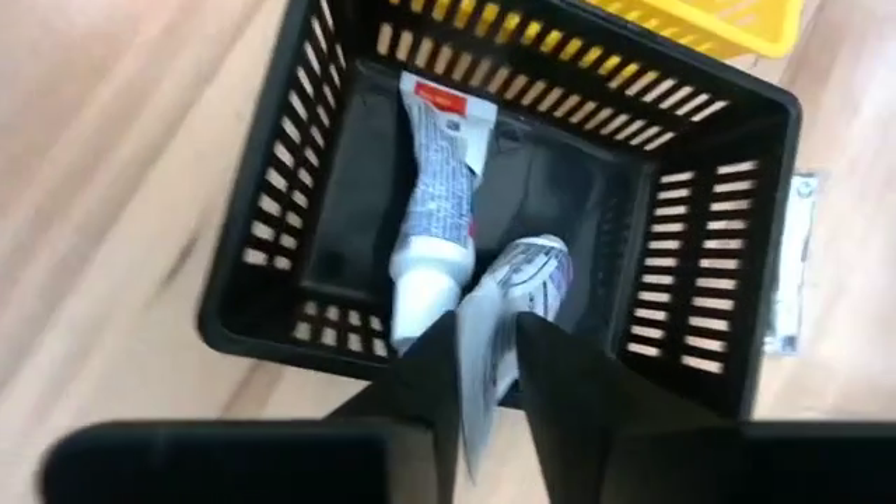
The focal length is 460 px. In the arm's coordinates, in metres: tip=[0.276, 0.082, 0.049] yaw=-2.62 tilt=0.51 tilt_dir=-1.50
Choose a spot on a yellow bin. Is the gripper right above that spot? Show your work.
Yellow bin: at (730, 28)
Going straight down, the gripper lands at: (493, 335)
Error right in the image ≈ 0.074 m
Error up in the image ≈ 0.089 m
Image right, in the arm's axes = (cos(yaw), sin(yaw)) = (cos(-2.62), sin(-2.62)) = (-0.867, -0.498)
Image up, in the arm's axes = (-sin(yaw), cos(yaw)) = (0.498, -0.867)
Move = error right × image right + error up × image up = 0.074 × (-0.867, -0.498) + 0.089 × (0.498, -0.867) = (-0.020, -0.114) m
Target = tip + move = (0.276, 0.082) + (-0.020, -0.114) = (0.256, -0.032) m
Length of the move = √((-0.020)² + (-0.114)²) = 0.116 m
Lined up (within 0.02 m)? 0.116 ≥ 0.02, so no
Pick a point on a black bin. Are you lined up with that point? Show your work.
Black bin: at (639, 167)
Going straight down, the gripper lands at: (493, 335)
Error right in the image ≈ 0.082 m
Error up in the image ≈ 0.064 m
Image right, in the arm's axes = (cos(yaw), sin(yaw)) = (cos(-2.62), sin(-2.62)) = (-0.867, -0.498)
Image up, in the arm's axes = (-sin(yaw), cos(yaw)) = (0.498, -0.867)
Move = error right × image right + error up × image up = 0.082 × (-0.867, -0.498) + 0.064 × (0.498, -0.867) = (-0.039, -0.096) m
Target = tip + move = (0.276, 0.082) + (-0.039, -0.096) = (0.237, -0.014) m
Length of the move = √((-0.039)² + (-0.096)²) = 0.104 m
Lined up (within 0.02 m)? 0.104 ≥ 0.02, so no
